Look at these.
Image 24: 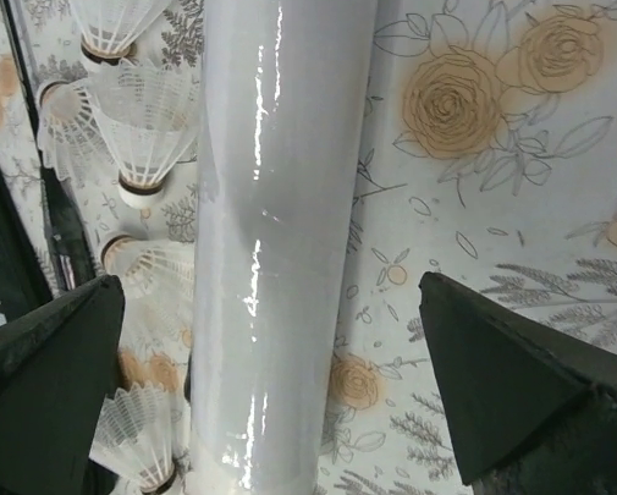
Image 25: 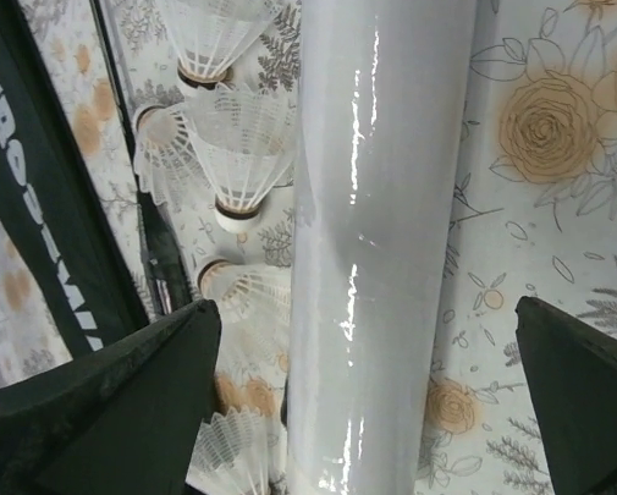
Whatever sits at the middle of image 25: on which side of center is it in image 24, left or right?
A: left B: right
A
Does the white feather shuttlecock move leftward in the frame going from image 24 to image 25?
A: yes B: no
B
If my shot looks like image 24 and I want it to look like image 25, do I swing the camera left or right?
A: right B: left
B
